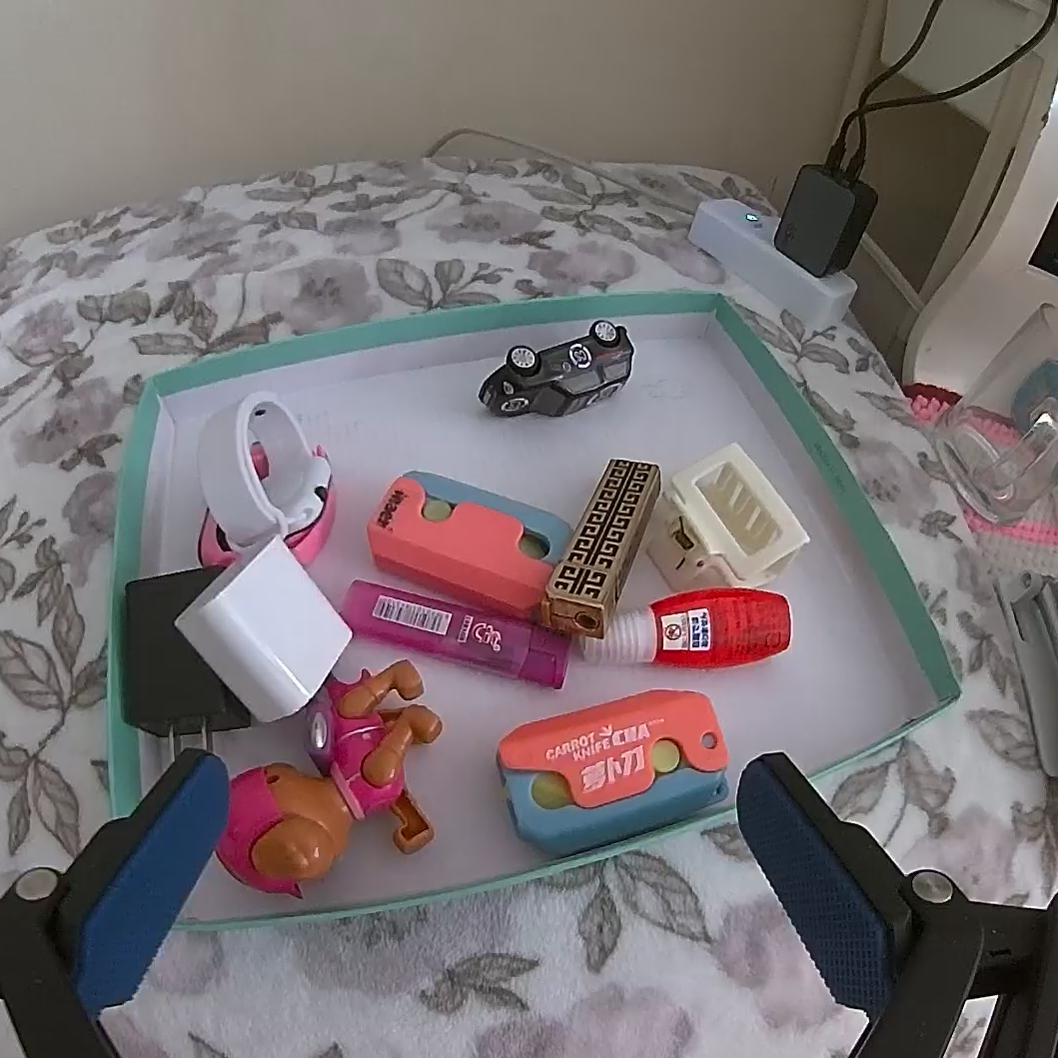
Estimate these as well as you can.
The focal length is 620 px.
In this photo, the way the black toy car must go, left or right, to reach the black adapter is right.
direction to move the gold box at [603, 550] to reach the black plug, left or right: left
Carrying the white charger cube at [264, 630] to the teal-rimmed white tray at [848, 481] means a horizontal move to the right in the frame.
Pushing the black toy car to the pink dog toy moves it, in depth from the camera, closer
